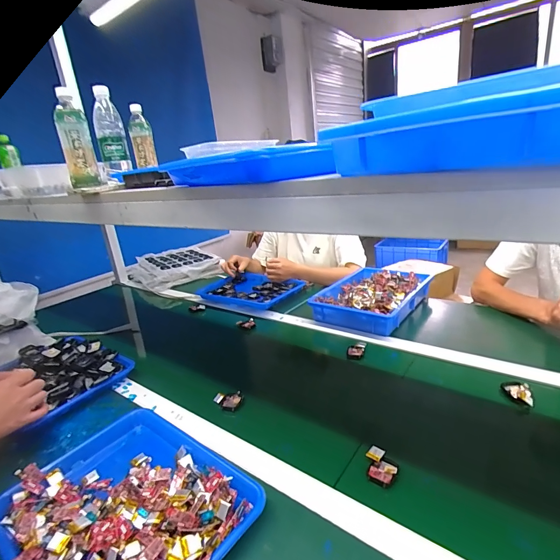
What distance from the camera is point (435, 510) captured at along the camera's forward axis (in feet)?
1.524

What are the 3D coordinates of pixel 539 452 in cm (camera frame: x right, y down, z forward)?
(65.8, 43.7, 87.2)

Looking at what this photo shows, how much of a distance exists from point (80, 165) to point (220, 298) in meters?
0.555

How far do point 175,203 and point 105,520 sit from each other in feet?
1.375

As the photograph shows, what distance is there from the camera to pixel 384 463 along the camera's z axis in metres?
0.498

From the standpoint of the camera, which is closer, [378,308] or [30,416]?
[30,416]

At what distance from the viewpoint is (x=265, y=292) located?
1.134 metres

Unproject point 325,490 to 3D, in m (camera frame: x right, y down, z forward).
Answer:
(0.090, 0.416, 0.679)

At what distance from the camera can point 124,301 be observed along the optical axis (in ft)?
4.696

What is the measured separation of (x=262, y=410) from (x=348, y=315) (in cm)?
34.0

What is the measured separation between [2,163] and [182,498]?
3.709 feet

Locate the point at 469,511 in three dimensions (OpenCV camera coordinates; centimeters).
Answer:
(25.2, 30.9, 45.8)

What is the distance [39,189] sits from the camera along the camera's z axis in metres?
0.753

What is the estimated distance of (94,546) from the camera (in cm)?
41.5

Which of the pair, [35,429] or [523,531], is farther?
[35,429]

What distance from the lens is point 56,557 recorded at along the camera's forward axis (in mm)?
406

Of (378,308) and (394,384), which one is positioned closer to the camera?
(378,308)

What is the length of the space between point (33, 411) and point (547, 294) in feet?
3.918

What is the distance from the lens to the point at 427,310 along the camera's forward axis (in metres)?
1.017

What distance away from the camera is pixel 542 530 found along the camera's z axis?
0.426 meters

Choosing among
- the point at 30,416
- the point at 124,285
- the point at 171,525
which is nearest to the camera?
the point at 171,525

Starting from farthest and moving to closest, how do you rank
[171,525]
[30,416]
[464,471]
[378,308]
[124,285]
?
[124,285]
[464,471]
[378,308]
[30,416]
[171,525]

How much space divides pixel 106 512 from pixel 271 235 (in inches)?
42.12
